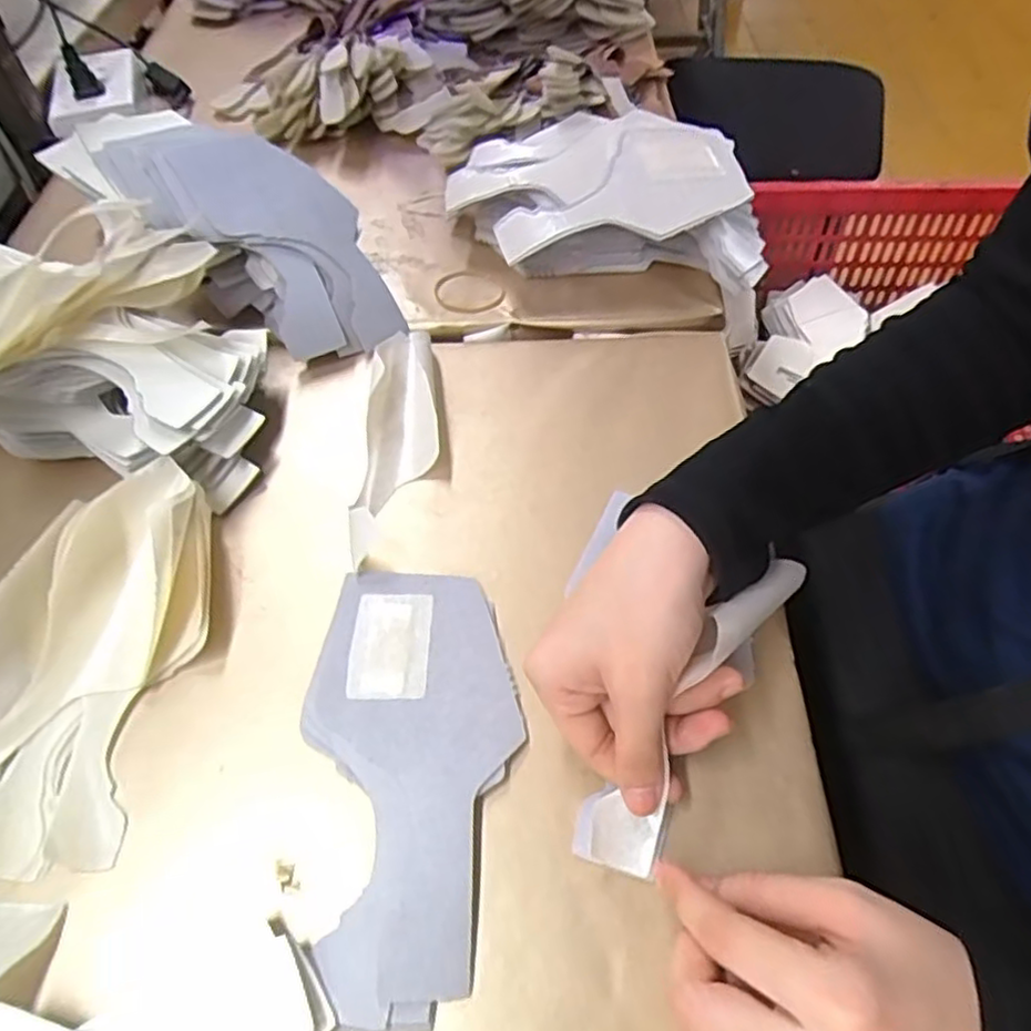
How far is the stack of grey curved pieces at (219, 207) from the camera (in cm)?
48.7
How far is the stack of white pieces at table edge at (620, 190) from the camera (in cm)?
51.4
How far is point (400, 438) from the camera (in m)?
0.41
